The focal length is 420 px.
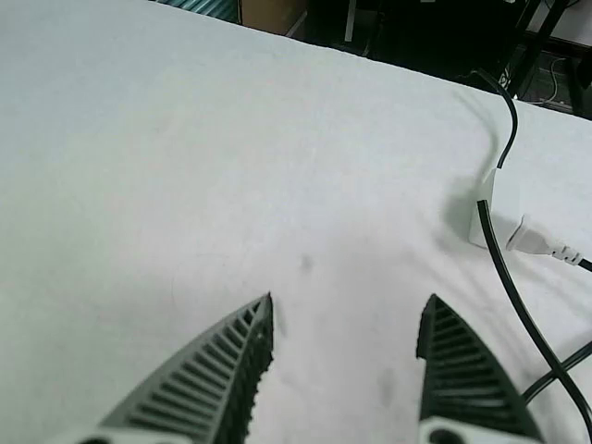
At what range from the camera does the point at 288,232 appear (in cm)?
26.1

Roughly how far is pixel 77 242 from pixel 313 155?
164 mm

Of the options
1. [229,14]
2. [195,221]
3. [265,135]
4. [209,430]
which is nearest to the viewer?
[209,430]

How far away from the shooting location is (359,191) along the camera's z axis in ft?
0.94

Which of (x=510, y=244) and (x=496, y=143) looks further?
(x=496, y=143)

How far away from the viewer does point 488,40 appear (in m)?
1.30

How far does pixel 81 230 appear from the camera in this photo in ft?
0.82

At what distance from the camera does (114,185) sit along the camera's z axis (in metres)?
0.27

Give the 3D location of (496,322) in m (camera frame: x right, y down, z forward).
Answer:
(0.112, 0.056, 0.235)

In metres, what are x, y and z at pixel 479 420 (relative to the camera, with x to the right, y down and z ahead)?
(0.035, 0.038, 0.081)

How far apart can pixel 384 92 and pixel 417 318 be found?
0.683 ft

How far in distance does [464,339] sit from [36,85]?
1.183ft

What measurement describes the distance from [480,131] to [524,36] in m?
1.18

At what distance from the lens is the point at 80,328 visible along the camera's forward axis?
0.21m

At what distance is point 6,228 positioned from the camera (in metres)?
0.24

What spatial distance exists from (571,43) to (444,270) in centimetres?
201.4

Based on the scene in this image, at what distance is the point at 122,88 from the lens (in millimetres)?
335

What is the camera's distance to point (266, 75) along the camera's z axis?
0.36m

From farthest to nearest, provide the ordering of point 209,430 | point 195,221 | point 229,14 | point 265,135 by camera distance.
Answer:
point 229,14 > point 265,135 > point 195,221 > point 209,430

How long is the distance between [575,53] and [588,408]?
6.734 feet

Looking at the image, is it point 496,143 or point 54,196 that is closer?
point 54,196

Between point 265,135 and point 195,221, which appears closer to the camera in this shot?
point 195,221

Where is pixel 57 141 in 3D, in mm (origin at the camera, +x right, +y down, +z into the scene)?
(-167, -56, 293)
